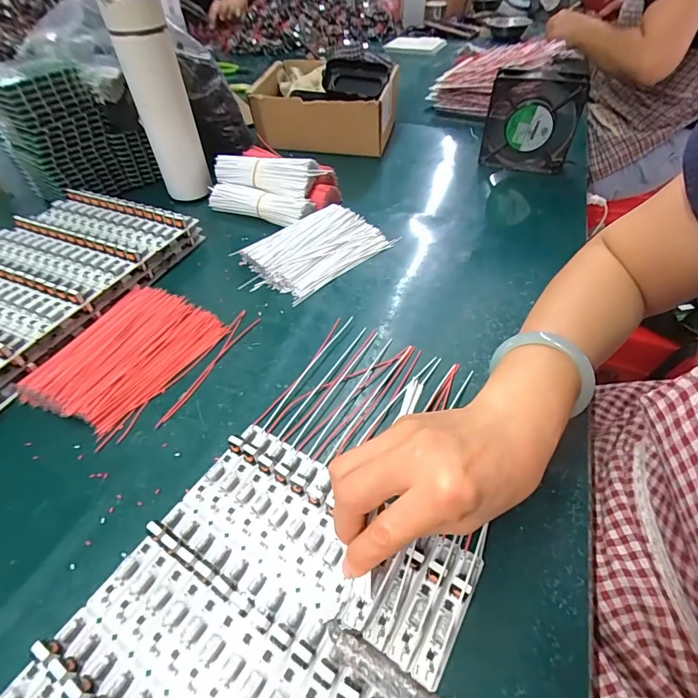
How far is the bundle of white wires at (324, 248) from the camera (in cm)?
47.3
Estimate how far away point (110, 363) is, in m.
0.348
